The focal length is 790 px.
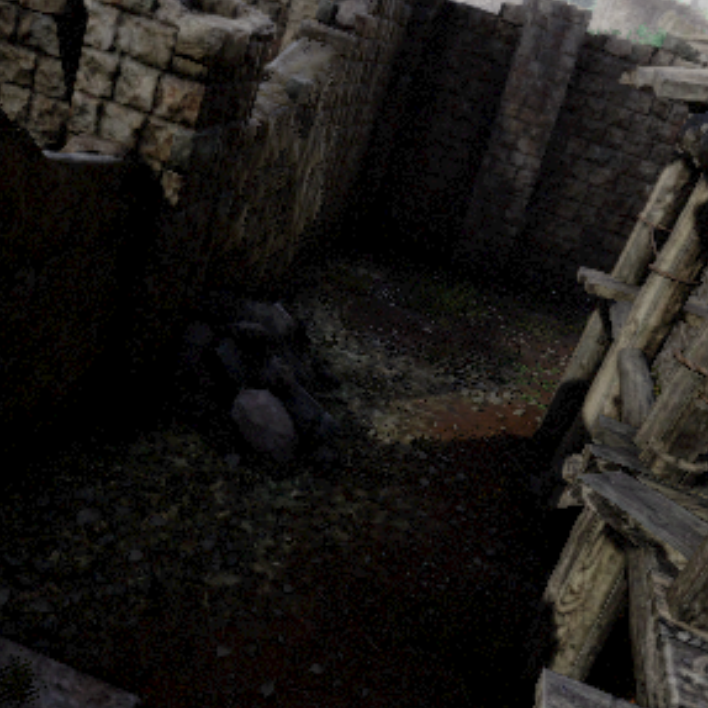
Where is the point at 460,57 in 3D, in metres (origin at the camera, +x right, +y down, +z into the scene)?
(2.37, -6.70, 16.84)

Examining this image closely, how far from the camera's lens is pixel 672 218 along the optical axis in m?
9.43

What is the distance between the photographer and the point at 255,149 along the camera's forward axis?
10162 mm

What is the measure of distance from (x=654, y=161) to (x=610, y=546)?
14.1m

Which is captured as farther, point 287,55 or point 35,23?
point 287,55

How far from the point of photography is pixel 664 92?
5483mm

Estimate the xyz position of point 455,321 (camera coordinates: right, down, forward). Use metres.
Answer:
(1.93, -0.72, 15.01)

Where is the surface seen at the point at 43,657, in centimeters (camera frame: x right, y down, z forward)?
(-216, 205, 593)

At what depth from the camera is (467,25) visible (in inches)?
651

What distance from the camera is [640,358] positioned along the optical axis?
24.8 feet

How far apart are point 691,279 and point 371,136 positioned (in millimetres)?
10116

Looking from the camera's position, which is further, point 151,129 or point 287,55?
point 287,55

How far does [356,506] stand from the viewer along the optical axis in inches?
346

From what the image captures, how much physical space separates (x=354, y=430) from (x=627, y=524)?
5519mm

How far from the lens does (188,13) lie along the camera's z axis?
722 centimetres

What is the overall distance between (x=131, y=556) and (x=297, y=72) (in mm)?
7495

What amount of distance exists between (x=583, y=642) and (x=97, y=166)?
5499 millimetres

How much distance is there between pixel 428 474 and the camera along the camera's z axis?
977 cm

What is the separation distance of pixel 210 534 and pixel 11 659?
2193 millimetres

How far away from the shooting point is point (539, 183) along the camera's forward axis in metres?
18.0
